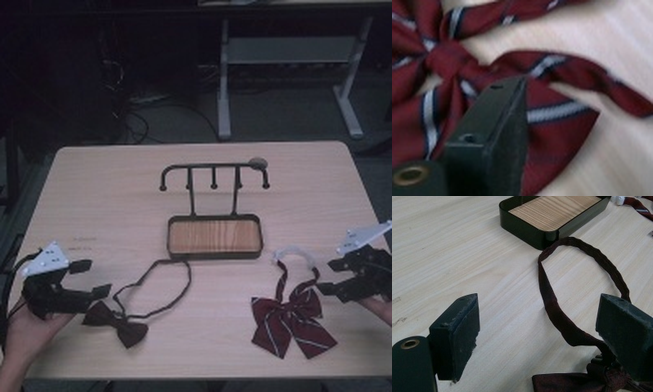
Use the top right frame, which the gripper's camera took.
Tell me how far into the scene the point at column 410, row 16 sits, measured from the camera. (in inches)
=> 7.0 inches
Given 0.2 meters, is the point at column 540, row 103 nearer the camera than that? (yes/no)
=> yes
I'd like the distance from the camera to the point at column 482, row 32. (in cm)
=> 17.5 centimeters
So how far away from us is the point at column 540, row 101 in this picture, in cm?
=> 15.1 centimeters
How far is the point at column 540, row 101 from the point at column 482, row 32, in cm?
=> 4.6 centimeters
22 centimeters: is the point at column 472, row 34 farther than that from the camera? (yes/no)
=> no
